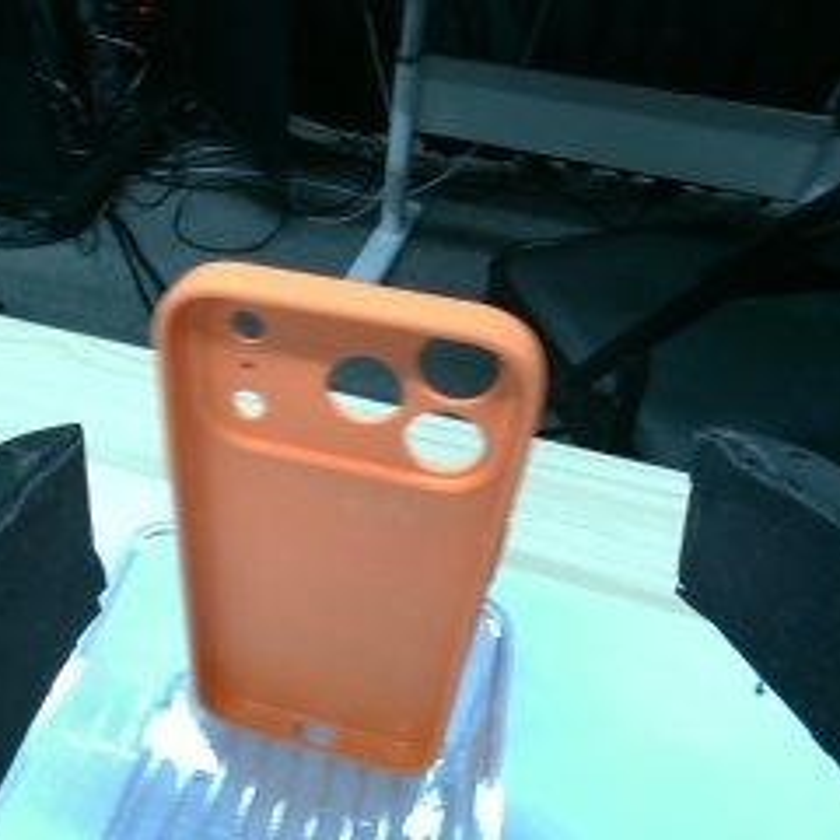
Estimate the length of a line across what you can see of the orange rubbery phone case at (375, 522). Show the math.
True span ≈ 7.5 cm
Edges: (172, 471), (498, 553)
Span in the image = √((498 - 172)² + (553 - 471)²) = 336 px
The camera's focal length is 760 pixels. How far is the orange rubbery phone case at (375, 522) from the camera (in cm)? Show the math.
Distance = focal length · true span / span in the image = 760 · 7.5 / 336 = 17.0 cm
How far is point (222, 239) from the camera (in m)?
1.67
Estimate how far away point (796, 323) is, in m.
0.81
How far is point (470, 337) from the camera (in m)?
0.13
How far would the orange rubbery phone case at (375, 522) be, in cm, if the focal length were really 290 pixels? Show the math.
Distance = focal length · true span / span in the image = 290 · 7.5 / 336 = 6.5 cm
